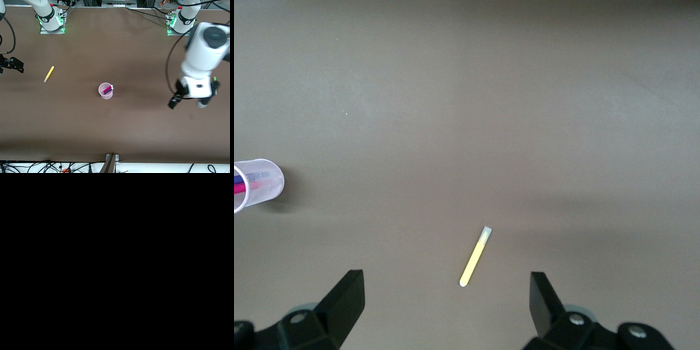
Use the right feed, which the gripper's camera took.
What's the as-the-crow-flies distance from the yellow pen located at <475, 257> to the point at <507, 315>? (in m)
0.14 m
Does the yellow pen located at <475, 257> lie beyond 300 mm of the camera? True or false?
true
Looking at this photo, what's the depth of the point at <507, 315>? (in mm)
579 mm
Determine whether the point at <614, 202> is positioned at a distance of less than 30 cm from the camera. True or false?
false
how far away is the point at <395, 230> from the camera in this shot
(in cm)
56 cm
